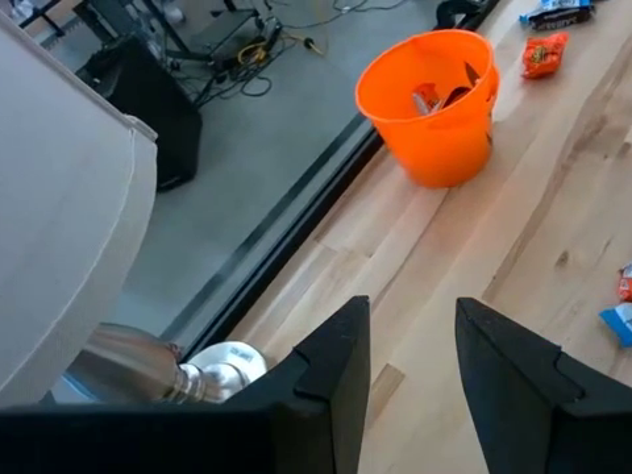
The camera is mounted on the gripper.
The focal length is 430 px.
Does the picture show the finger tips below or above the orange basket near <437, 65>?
below

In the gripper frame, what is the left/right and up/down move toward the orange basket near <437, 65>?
6.1 cm to the right; 7.9 cm up

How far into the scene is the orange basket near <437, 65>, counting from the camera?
approx. 49.4 cm

